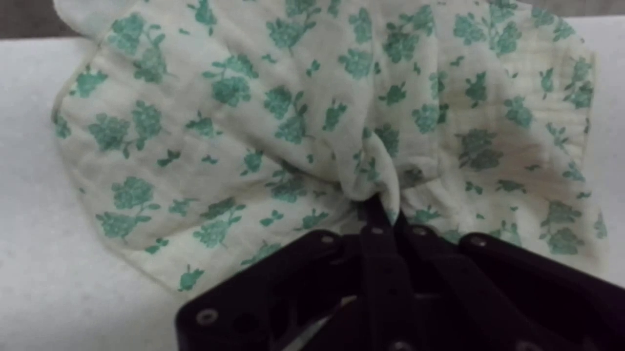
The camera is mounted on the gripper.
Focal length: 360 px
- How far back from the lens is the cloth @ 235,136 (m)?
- About 0.15 m.
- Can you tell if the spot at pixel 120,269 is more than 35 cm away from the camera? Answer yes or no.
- No.
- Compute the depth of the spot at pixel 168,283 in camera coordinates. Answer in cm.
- About 15 cm.
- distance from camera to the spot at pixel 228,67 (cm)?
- About 14 cm.
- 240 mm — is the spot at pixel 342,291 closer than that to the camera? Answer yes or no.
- Yes.
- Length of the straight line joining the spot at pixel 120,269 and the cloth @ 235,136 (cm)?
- About 7 cm.
